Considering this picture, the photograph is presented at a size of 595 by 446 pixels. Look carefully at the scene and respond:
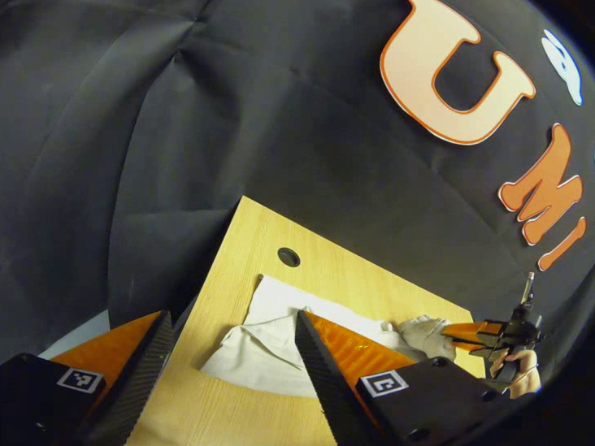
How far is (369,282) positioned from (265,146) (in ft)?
1.56

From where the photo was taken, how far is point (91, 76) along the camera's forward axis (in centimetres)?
18.4

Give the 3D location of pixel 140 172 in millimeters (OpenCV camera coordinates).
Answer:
(-258, -95, 366)

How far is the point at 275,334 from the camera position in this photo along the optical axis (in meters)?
0.37

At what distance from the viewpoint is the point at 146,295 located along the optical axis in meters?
0.55

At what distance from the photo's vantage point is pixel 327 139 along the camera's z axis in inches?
19.75

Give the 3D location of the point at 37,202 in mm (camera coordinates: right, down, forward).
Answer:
(-335, -24, 212)

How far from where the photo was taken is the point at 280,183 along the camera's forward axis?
1.926 ft

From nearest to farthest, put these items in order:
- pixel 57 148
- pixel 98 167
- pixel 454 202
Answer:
pixel 57 148 → pixel 98 167 → pixel 454 202

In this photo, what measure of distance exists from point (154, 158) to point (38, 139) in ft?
0.70

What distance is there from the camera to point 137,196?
396 mm

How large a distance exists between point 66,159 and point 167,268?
1.308ft

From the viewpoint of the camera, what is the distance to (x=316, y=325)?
0.14 meters

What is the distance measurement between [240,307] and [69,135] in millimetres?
377

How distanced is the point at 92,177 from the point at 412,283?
37.20 inches

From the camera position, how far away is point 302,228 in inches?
26.85

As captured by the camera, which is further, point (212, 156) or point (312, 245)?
point (312, 245)

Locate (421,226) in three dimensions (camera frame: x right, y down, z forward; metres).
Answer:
(0.333, 0.015, 0.637)

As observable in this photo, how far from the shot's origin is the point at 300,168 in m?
0.55

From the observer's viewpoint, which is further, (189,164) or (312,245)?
(312,245)

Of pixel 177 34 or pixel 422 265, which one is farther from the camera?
pixel 422 265

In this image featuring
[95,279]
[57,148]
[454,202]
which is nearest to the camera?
[57,148]

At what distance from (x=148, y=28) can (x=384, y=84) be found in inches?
16.28
